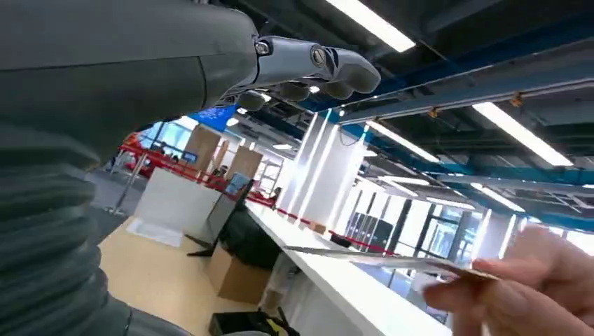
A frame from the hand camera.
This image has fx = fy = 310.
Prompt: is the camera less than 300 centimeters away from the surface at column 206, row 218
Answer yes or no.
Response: Yes

